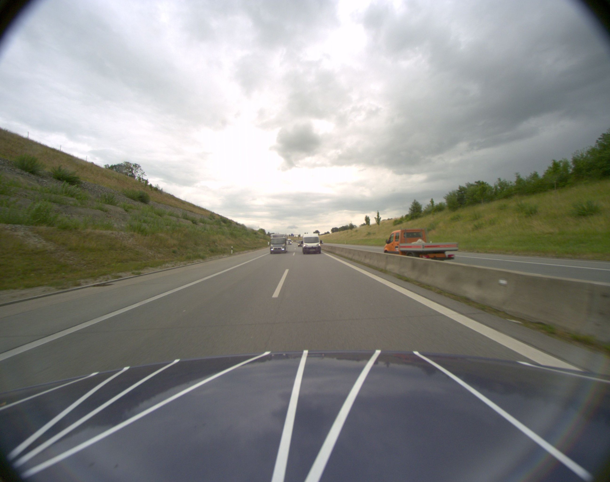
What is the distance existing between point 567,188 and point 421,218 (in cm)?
2812

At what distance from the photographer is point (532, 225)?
21.8m

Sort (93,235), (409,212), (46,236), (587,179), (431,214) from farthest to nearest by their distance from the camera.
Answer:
(409,212) → (431,214) → (587,179) → (93,235) → (46,236)

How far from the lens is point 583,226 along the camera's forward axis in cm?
1725

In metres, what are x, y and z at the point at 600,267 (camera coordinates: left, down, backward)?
(-14.94, 1.20, -10.87)

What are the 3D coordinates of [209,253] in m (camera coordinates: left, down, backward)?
(10.69, 1.07, -23.69)

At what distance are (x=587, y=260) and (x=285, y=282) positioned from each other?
18.9 meters

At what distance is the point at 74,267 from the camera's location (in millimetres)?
10649

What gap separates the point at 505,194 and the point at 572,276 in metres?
35.5

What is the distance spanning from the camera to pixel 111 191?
108 feet

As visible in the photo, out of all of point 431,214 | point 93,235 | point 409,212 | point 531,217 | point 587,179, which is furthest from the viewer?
point 409,212

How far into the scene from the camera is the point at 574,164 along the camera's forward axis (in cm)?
2827

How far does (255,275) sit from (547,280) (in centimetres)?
1228

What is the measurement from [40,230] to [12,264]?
4442mm

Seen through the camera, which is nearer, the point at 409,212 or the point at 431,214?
the point at 431,214

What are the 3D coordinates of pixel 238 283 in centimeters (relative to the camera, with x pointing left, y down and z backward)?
(286, 166, -902)

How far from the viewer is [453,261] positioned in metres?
9.99

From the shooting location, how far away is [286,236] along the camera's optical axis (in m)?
29.7

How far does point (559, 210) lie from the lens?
2211cm

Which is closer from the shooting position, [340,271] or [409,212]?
[340,271]

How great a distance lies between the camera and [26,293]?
7.37 meters

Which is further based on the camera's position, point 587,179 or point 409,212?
point 409,212

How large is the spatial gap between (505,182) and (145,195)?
63.8 meters
